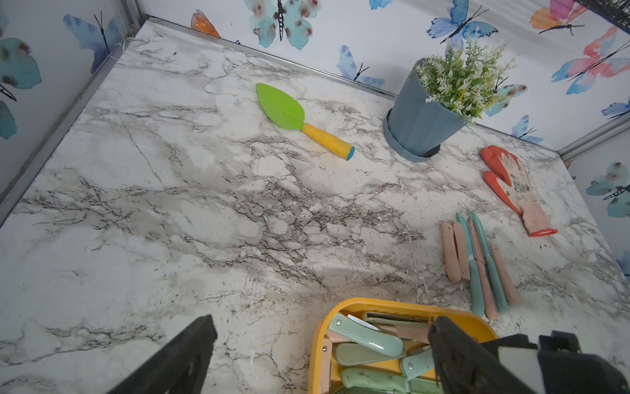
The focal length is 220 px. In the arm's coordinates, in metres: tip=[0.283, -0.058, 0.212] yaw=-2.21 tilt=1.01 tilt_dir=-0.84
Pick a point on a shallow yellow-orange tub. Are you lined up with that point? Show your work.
Shallow yellow-orange tub: at (399, 308)
Going straight down, the gripper lands at: (268, 330)
Gap right in the image: about 0.142 m
Gap up in the image: about 0.020 m
Image right, in the arm's axes = (cos(yaw), sin(yaw)) = (cos(-2.21), sin(-2.21)) = (-0.597, -0.803)
Image up, in the arm's axes = (-sin(yaw), cos(yaw)) = (0.803, -0.597)
Move = gap right * image right + gap up * image up = 0.142 * (-0.597, -0.803) + 0.020 * (0.803, -0.597) = (-0.069, -0.126) m
Target = tip + move = (0.283, -0.058) + (-0.069, -0.126) = (0.214, -0.184) m
Distance to move = sqrt((-0.069)^2 + (-0.126)^2) = 0.144 m
Lined up (within 0.02 m)? 0.144 >= 0.02, so no
